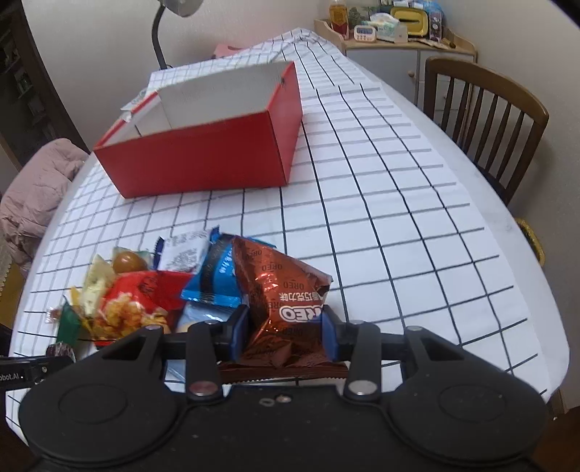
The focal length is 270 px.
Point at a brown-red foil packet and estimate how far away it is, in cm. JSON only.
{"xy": [286, 291], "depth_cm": 13.7}
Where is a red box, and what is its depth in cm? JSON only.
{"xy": [222, 130], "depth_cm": 26.9}
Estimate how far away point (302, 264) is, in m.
0.15
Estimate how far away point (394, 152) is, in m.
0.35
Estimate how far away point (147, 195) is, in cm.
38.6
